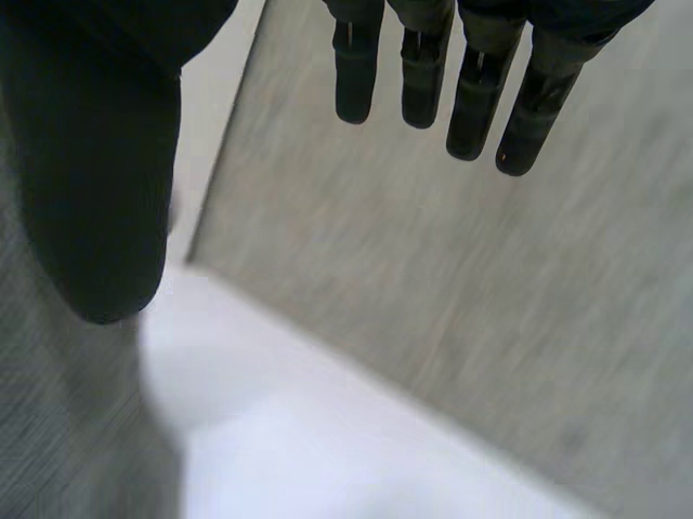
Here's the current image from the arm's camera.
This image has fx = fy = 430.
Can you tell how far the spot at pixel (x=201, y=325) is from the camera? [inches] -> 25.7
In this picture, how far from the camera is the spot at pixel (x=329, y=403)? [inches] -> 21.8
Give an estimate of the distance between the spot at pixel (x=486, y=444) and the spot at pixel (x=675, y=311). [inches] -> 11.3
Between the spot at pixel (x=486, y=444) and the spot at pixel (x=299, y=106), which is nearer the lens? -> spot at pixel (x=486, y=444)
